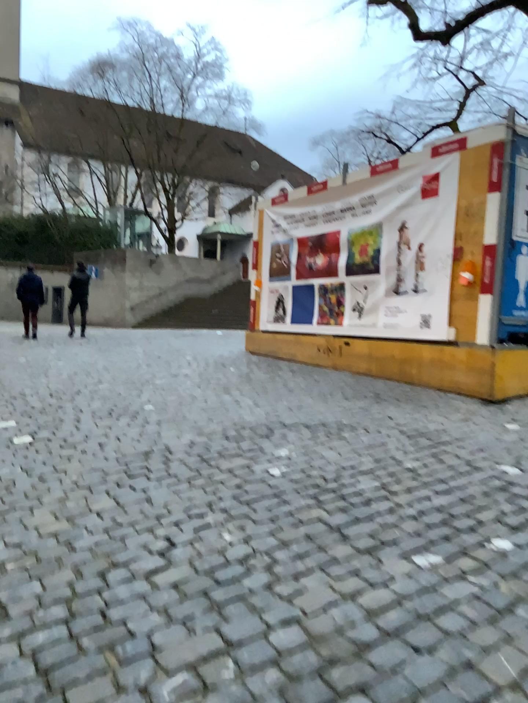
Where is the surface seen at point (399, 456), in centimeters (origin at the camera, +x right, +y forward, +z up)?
(93, 397, -77)

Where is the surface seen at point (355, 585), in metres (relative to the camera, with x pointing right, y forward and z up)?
(0.37, 2.36, -0.98)

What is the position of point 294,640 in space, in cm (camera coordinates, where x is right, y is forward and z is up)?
(11, 201, -103)

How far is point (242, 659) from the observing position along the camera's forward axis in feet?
6.27

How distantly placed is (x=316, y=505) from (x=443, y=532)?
2.21ft

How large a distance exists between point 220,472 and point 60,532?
111 centimetres

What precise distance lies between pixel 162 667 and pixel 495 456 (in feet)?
9.32

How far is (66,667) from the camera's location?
1870 millimetres

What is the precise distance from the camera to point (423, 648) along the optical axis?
77.7 inches

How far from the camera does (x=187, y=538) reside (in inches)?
109

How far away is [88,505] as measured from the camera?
10.3 feet

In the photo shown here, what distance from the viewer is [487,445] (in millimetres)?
4199

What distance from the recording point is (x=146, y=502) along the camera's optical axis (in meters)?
3.17

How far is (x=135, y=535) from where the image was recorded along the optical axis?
2.78m

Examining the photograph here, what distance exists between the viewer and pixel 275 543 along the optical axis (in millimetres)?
2715

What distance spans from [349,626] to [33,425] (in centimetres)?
330
